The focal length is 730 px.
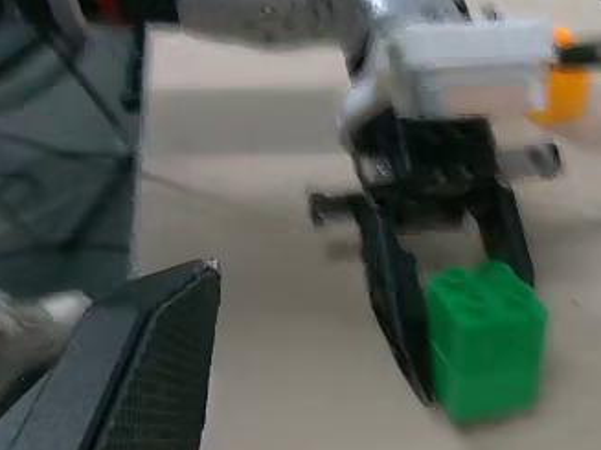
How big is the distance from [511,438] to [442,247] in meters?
0.093

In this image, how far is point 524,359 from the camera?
223 millimetres

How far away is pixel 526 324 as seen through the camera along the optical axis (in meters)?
0.216

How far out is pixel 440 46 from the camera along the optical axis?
0.740ft

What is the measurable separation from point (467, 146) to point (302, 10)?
8.5 centimetres

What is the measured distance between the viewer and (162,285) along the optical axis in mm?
87

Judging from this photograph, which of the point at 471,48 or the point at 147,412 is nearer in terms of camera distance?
the point at 147,412

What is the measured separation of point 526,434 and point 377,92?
0.427 ft

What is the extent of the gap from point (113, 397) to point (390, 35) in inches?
7.59

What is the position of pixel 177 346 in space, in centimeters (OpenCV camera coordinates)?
(-1.4, 1.4, 8.4)

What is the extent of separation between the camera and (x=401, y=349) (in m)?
0.248

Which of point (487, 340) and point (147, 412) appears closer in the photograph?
point (147, 412)

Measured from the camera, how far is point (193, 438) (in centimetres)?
8.9

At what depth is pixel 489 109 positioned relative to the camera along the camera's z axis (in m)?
0.232

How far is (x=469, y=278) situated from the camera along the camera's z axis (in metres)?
0.234

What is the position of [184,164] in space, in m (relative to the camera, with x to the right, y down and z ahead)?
(-0.055, -0.030, 0.359)

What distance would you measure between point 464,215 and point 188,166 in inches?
5.43

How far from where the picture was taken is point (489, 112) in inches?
9.20

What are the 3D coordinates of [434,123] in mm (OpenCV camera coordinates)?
(52, -39, 275)

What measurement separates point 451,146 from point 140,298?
0.208 meters
